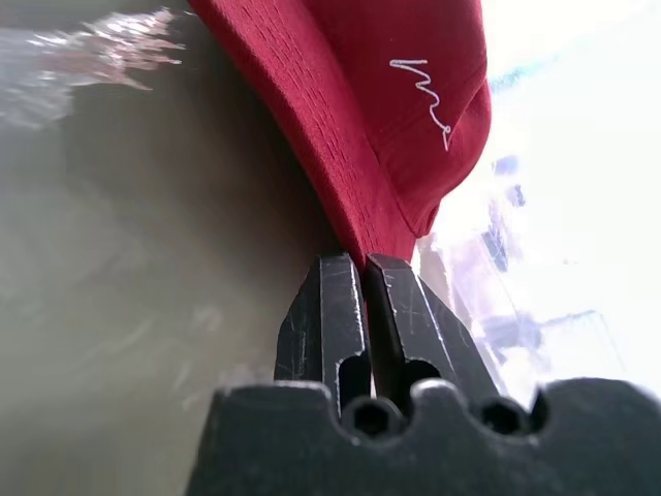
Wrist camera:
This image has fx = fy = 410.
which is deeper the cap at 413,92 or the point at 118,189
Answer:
Of the two, the cap at 413,92 and the point at 118,189, the farther is the cap at 413,92.
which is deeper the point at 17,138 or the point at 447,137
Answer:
Of the two, the point at 17,138 and the point at 447,137, the farther is the point at 447,137.
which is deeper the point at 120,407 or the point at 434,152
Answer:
Of the two, the point at 120,407 and the point at 434,152, the farther is the point at 434,152.
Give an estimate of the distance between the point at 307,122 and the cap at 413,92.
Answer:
The vector from the point at 307,122 to the cap at 413,92 has a length of 3.0 inches.
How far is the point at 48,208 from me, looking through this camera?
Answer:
The distance between the lens and the point at 48,208 is 3.5 inches.
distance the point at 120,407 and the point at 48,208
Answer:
Measured in 3D, the distance from the point at 120,407 to the point at 48,208 is 1.9 inches.
